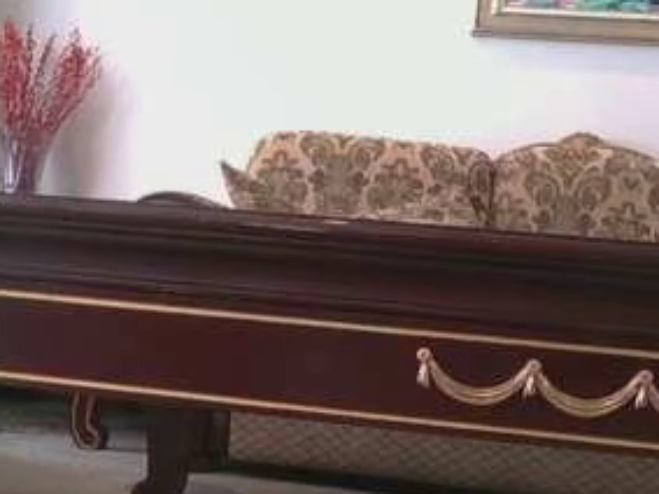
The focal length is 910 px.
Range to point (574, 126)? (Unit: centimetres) 299.2 cm
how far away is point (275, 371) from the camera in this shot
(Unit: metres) 0.963 m
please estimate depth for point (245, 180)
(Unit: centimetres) 240.3 cm
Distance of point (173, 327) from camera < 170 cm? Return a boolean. True
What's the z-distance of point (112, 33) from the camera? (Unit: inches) 129.6 in
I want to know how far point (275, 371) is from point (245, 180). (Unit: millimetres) 1480 mm
